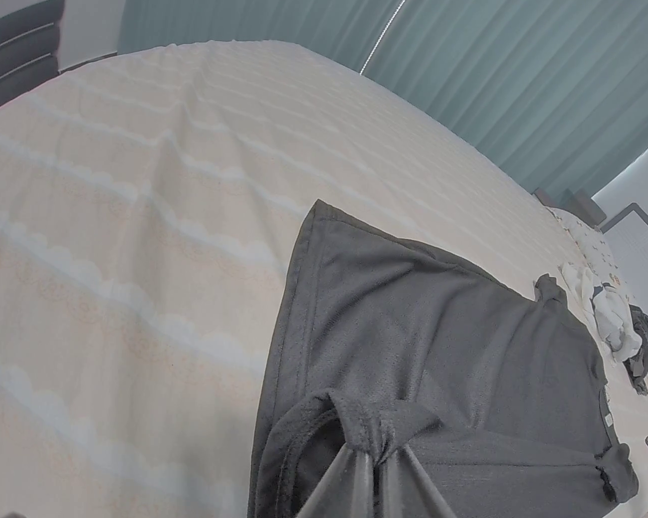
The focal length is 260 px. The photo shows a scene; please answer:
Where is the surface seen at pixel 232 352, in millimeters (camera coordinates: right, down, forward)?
(-56, 53, 147)

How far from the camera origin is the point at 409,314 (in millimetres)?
205

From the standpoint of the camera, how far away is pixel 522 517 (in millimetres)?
99

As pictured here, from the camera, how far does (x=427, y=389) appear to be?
163 mm

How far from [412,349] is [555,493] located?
0.211 m

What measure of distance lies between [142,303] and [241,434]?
9.5 centimetres

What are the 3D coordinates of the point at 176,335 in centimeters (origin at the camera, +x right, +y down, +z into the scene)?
(-8.8, 4.1, 14.1)

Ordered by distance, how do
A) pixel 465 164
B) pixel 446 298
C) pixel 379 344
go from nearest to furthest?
1. pixel 379 344
2. pixel 446 298
3. pixel 465 164

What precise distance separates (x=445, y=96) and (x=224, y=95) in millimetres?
1347

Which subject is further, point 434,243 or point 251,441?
point 434,243

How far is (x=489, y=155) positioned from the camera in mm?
1386

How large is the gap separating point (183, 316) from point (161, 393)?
47 millimetres

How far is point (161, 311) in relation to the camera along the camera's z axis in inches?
5.74

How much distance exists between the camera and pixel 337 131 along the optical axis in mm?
428

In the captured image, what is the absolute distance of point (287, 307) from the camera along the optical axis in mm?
172

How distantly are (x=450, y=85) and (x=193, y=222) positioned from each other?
1560mm

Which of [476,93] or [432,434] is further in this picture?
[476,93]

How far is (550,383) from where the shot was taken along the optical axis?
0.223 meters

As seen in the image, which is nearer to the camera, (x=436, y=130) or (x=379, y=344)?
(x=379, y=344)

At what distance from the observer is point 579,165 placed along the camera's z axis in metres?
1.198

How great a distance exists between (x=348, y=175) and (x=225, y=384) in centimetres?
28.3

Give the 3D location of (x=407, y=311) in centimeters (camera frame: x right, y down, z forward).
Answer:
(6.9, 4.3, 20.6)

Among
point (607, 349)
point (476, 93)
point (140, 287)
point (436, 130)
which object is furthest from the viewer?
point (476, 93)
